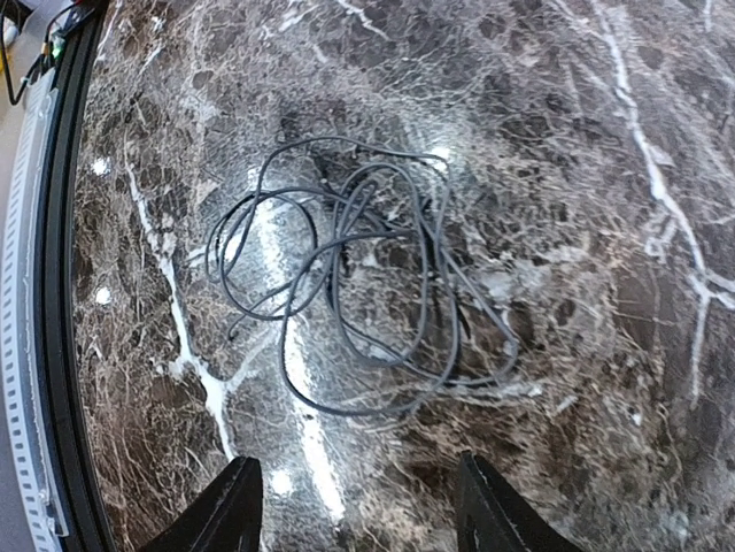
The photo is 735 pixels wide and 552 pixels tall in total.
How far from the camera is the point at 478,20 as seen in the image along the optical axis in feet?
0.548

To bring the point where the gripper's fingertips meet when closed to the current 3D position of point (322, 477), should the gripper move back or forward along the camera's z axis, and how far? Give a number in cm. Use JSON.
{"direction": "forward", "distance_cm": 5.4}

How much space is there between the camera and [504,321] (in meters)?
0.140

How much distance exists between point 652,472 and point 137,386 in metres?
0.245

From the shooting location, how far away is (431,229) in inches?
6.01

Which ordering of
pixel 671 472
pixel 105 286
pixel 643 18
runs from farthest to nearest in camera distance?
pixel 105 286 → pixel 643 18 → pixel 671 472

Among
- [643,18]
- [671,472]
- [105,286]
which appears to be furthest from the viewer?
[105,286]

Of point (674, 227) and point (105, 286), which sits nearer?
point (674, 227)

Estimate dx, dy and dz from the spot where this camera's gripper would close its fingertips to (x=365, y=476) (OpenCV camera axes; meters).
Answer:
(0.003, 0.027, 0.049)

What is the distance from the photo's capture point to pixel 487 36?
0.164 meters

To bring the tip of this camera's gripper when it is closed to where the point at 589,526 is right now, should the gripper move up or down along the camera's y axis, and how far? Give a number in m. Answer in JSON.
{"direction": "down", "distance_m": 0.044}

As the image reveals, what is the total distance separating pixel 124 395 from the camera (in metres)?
0.186

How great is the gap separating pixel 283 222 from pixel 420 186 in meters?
0.063

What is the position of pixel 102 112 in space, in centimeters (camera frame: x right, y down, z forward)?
(-20.0, -13.0, 24.8)

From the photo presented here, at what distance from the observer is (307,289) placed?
0.543 feet

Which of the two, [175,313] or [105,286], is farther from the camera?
[105,286]

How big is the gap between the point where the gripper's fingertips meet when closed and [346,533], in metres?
0.071

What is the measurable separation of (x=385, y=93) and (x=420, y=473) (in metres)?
0.166

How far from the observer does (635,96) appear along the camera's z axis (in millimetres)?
137

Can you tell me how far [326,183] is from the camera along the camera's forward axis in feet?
0.567

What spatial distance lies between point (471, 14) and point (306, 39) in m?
0.093

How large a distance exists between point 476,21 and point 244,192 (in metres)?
0.149

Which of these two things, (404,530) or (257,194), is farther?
(257,194)

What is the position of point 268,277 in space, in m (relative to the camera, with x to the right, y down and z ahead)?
(-0.039, 0.000, 0.172)

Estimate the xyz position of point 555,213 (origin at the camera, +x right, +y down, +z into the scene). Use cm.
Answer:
(7.8, -2.5, 14.1)

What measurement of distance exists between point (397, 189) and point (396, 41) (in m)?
0.086

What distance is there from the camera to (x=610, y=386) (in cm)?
12.3
